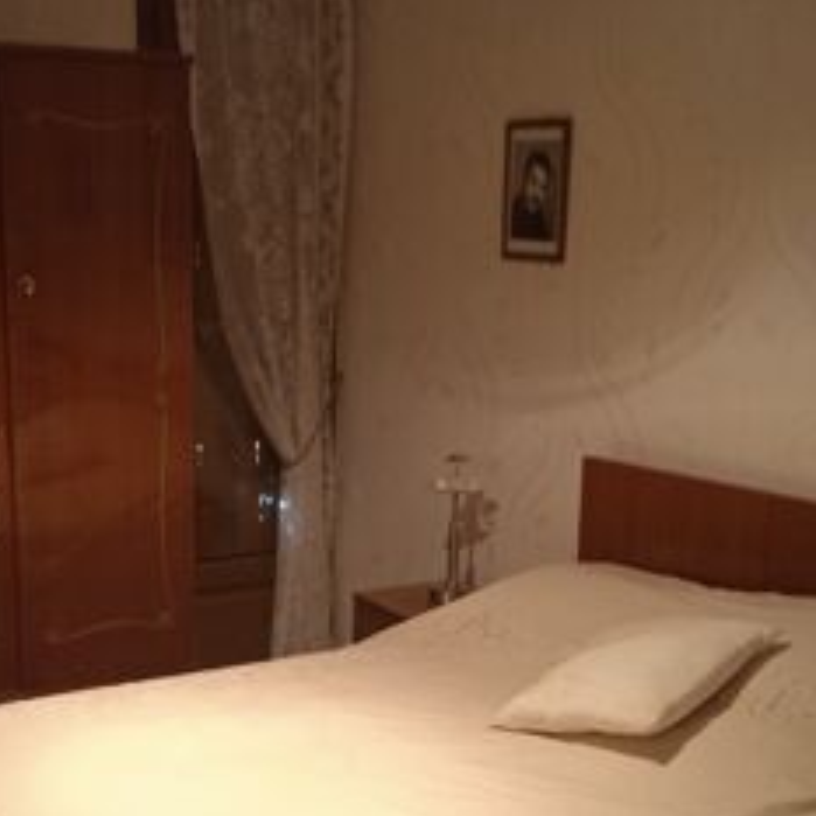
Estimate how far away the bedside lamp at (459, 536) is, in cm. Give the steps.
Opposite edges: (455, 452), (459, 597)
Real size ≈ 38.5 cm
Apparent size = √((459 − 455)² + (597 − 452)²) = 145 px
Focal length ≈ 1360 px
Distance = focal length × real size / apparent size = 1360 × 38.5 / 145 = 361.1 cm
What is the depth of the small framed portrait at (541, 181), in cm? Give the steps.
Opposite edges: (538, 117), (535, 262)
Real size ≈ 35.6 cm
Apparent size = √((538 − 535)² + (262 − 117)²) = 145 px
Distance = focal length × real size / apparent size = 1360 × 35.6 / 145 = 333.9 cm
